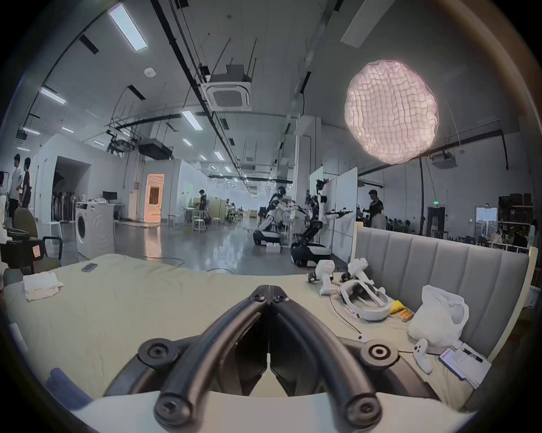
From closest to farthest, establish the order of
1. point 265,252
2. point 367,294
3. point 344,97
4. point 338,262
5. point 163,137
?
point 367,294 < point 338,262 < point 265,252 < point 344,97 < point 163,137

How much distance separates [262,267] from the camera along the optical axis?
8.168 feet

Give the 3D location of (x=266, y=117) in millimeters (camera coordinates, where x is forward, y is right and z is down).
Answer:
(5836, -212, -4126)

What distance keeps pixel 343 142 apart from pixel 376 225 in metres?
5.22

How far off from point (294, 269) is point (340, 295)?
1794 mm

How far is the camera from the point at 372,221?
9.780 feet

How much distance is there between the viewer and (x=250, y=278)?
3.138ft

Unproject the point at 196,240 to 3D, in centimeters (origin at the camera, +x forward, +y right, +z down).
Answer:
(393.9, -198.8, 63.3)

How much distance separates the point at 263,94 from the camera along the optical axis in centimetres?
445.6

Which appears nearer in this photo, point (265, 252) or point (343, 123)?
point (265, 252)

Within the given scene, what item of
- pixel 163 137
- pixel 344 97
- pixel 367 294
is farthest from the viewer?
pixel 163 137

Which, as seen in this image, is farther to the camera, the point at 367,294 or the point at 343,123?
the point at 343,123

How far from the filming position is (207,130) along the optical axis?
580.3cm

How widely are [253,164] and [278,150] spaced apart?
141.7 cm

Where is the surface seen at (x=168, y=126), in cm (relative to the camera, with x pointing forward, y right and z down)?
(525.9, -438.5, -387.0)

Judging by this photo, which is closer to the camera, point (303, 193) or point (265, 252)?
point (265, 252)

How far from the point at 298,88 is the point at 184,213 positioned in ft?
20.63

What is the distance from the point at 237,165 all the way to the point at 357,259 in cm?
716.6

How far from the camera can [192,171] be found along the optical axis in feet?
22.52

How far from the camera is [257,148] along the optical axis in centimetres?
735.1

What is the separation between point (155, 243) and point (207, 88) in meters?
3.55

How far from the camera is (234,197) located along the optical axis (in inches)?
278.95

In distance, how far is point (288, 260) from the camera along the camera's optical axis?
9.714 feet
